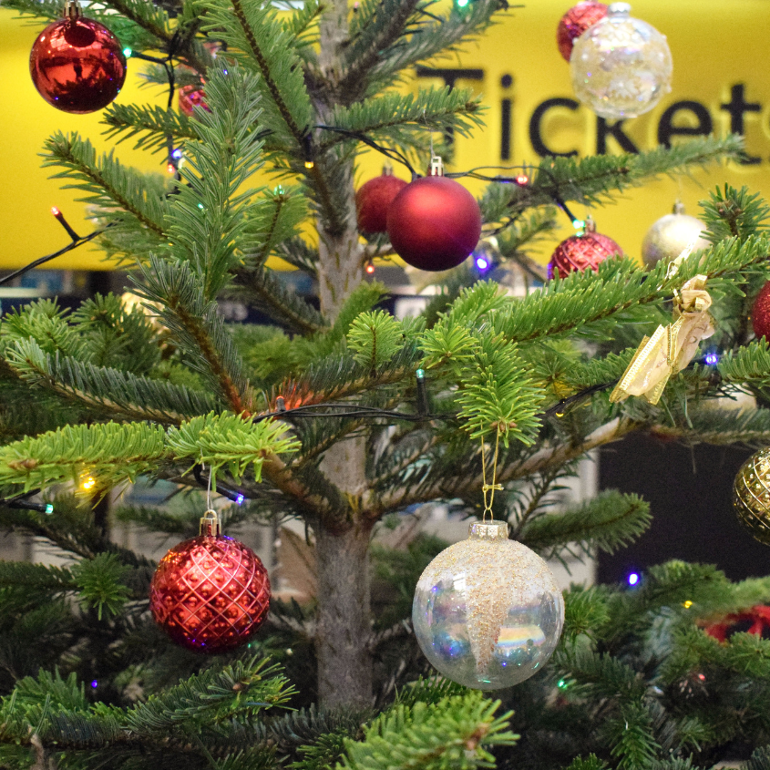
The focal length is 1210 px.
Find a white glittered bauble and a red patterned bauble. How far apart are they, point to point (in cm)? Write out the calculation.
White glittered bauble: at (488, 610), depth: about 59.4 cm
Red patterned bauble: at (210, 591), depth: about 63.2 cm
Gap across the image: about 14.4 cm
Depth gap = 63.2 - 59.4 = 3.8 cm
Straight-line distance = sqrt(gap across the image^2 + depth gap^2) = sqrt(14.4^2 + 3.8^2) = 14.9 cm
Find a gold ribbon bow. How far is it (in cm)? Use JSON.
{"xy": [670, 343], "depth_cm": 61.7}
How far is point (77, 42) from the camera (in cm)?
75.6
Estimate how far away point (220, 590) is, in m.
0.634
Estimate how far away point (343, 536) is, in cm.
85.8
